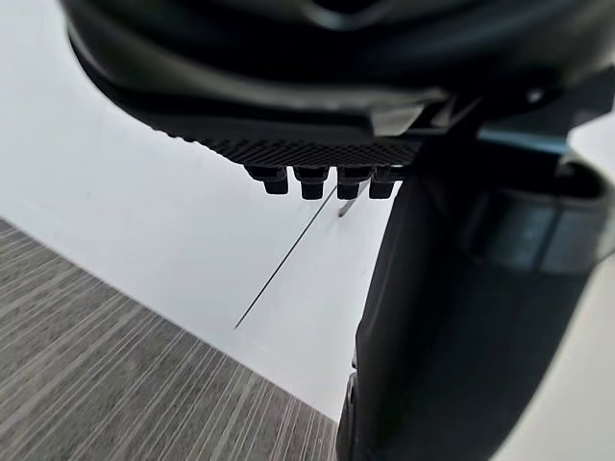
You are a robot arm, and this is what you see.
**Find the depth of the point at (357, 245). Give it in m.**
0.495

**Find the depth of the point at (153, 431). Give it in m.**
0.527

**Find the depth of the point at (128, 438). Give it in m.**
0.502

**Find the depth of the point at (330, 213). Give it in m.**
0.476

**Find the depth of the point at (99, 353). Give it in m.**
0.566

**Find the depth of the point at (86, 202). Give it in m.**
0.541

